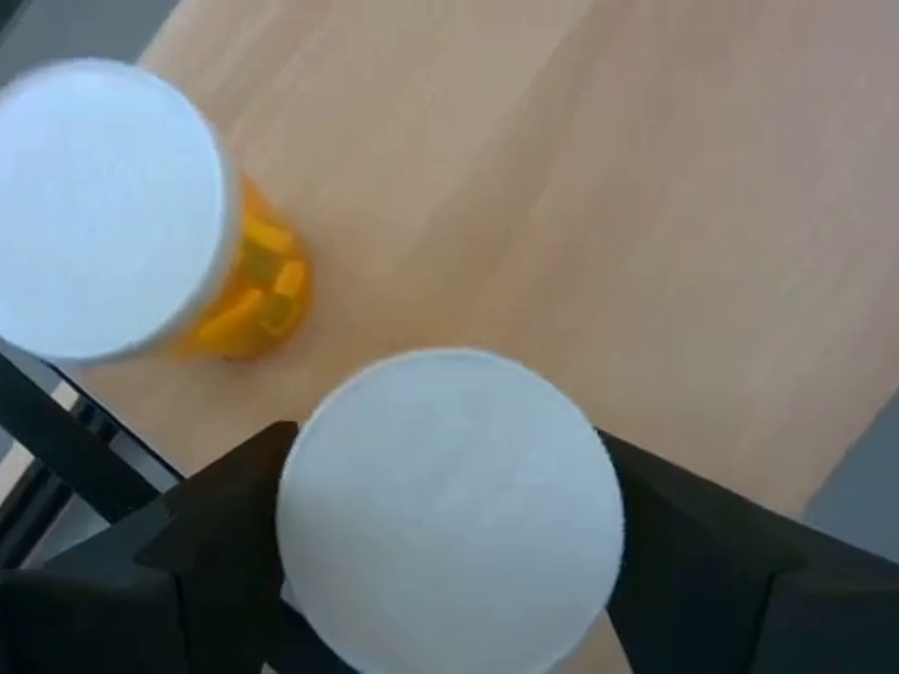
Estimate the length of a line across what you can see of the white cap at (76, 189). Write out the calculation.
Physical span: about 4.4 cm
Endpoints: (24, 75), (147, 344)
Span in pixels = sqrt((147 - 24)^2 + (344 - 75)^2) = 296 px
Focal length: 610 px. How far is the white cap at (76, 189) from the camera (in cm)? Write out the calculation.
Depth = focal length * physical span / span in pixels = 610 * 4.4 / 296 = 9.1 cm
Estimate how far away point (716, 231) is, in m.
0.138
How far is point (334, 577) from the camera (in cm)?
7.7
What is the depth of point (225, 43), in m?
0.156
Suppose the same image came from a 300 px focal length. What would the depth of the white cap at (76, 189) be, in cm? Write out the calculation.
Depth = focal length * physical span / span in pixels = 300 * 4.4 / 296 = 4.5 cm
